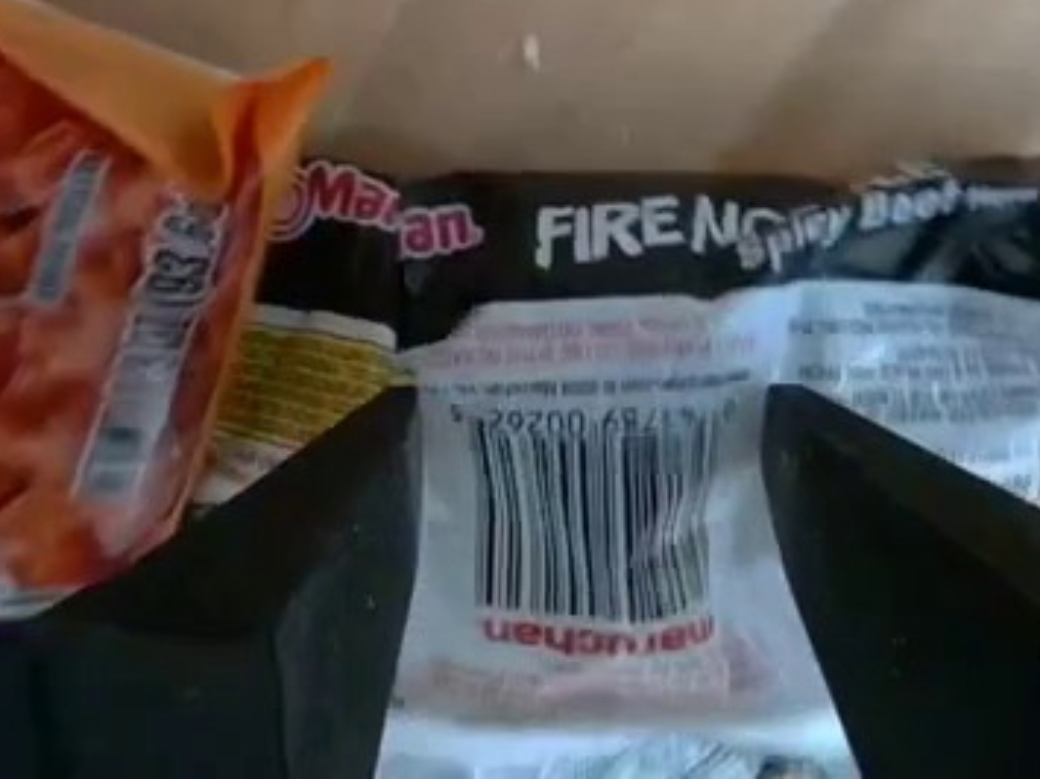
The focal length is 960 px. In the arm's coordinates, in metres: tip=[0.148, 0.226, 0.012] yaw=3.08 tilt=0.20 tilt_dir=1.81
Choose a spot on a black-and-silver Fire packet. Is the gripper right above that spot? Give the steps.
Black-and-silver Fire packet: pixel (757, 355)
Going straight down, the gripper lands at: (605, 417)
Error right in the image ≈ 0.015 m
Error up in the image ≈ 0.009 m
Image right, in the arm's axes = (cos(yaw), sin(yaw)) = (cos(3.08), sin(3.08)) = (-0.998, 0.062)
Image up, in the arm's axes = (-sin(yaw), cos(yaw)) = (-0.062, -0.998)
Move = error right · image right + error up · image up = 0.015 · (-0.998, 0.062) + 0.009 · (-0.062, -0.998) = (-0.016, -0.008) m
Target = tip + move = (0.148, 0.226) + (-0.016, -0.008) = (0.132, 0.218) m
Distance to move = √((-0.016)² + (-0.008)²) = 0.018 m
Lined up (within 0.02 m)? 0.018 < 0.02, so yes
